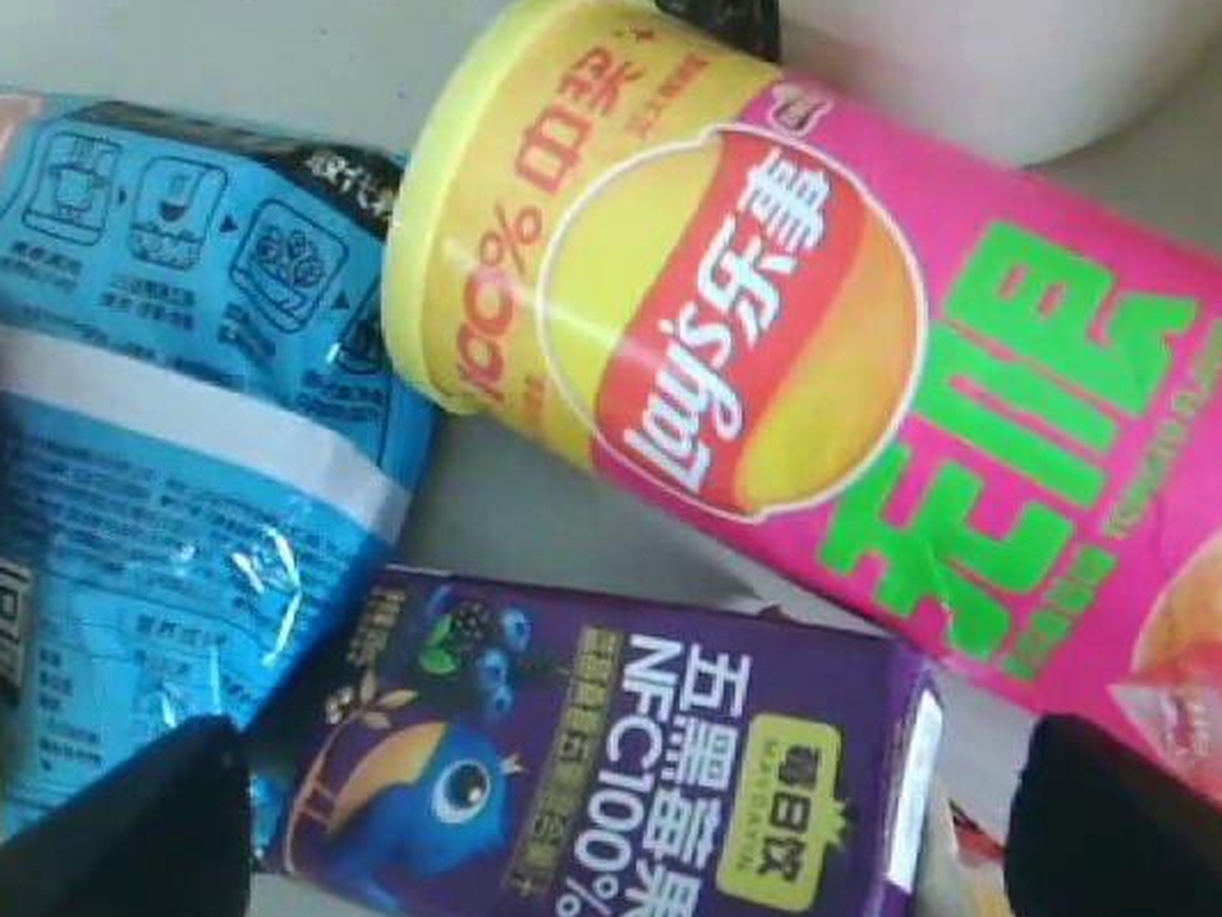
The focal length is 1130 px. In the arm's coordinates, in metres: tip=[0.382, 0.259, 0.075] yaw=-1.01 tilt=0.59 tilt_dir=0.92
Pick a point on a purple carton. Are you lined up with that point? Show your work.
Purple carton: pixel (600, 828)
Spot straight below the gripper: (676, 779)
Error right in the picture ≈ -0.010 m
Error up in the picture ≈ -0.007 m
Picture right, in the arm's axes = (cos(yaw), sin(yaw)) = (cos(-1.01), sin(-1.01)) = (0.532, -0.847)
Picture up, in the arm's axes = (-sin(yaw), cos(yaw)) = (0.847, 0.532)
Move = error right × picture right + error up × picture up = -0.010 × (0.532, -0.847) + (-0.007) × (0.847, 0.532) = (-0.011, 0.005) m
New position = tip + move = (0.382, 0.259) + (-0.011, 0.005) = (0.371, 0.264) m
Length of the move = √((-0.011)² + 0.005²) = 0.012 m
Lined up (within 0.02 m)? 0.012 < 0.02, so yes
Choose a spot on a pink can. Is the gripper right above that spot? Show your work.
Pink can: pixel (942, 428)
Spot straight below the gripper: (676, 779)
Error right in the picture ≈ 0.034 m
Error up in the picture ≈ 0.041 m
Picture right, in the arm's axes = (cos(yaw), sin(yaw)) = (cos(-1.01), sin(-1.01)) = (0.532, -0.847)
Picture up, in the arm's axes = (-sin(yaw), cos(yaw)) = (0.847, 0.532)
Move = error right × picture right + error up × picture up = 0.034 × (0.532, -0.847) + 0.041 × (0.847, 0.532) = (0.053, -0.007) m
New position = tip + move = (0.382, 0.259) + (0.053, -0.007) = (0.435, 0.252) m
Length of the move = √(0.053² + (-0.007)²) = 0.053 m
Lined up (within 0.02 m)? 0.053 ≥ 0.02, so no
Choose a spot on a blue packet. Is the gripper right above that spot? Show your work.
Blue packet: pixel (164, 428)
Spot straight below the gripper: (676, 779)
Error right in the picture ≈ -0.079 m
Error up in the picture ≈ 0.049 m
Picture right, in the arm's axes = (cos(yaw), sin(yaw)) = (cos(-1.01), sin(-1.01)) = (0.532, -0.847)
Picture up, in the arm's axes = (-sin(yaw), cos(yaw)) = (0.847, 0.532)
Move = error right × picture right + error up × picture up = -0.079 × (0.532, -0.847) + 0.049 × (0.847, 0.532) = (-0.001, 0.093) m
New position = tip + move = (0.382, 0.259) + (-0.001, 0.093) = (0.381, 0.352) m
Length of the move = √((-0.001)² + 0.093²) = 0.093 m
Lined up (within 0.02 m)? 0.093 ≥ 0.02, so no
